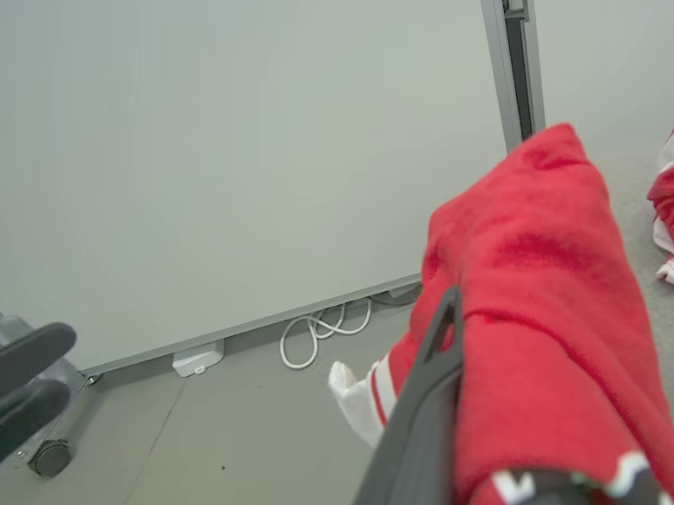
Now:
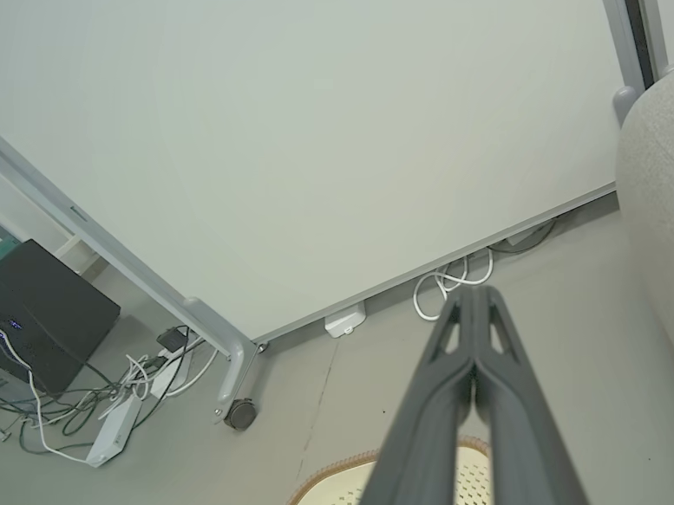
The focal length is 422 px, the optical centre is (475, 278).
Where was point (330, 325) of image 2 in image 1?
[178, 362]
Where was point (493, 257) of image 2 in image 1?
[371, 308]
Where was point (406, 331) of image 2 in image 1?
[266, 377]
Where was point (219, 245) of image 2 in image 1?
[56, 261]
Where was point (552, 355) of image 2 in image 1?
hidden
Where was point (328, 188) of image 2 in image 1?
[198, 218]
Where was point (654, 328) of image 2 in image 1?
hidden
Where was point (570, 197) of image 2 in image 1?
hidden
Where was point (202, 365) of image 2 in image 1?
hidden
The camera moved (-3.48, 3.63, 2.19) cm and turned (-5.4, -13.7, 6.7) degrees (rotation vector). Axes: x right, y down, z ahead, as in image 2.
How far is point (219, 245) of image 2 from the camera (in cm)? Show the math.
Match in image 1: (56, 261)
Lens distortion: too large to triangulate
Estimated depth ≈ 83.3 cm
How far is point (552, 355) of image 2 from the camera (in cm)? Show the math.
Match in image 1: hidden, so can't triangulate
Estimated depth ≈ 68.4 cm
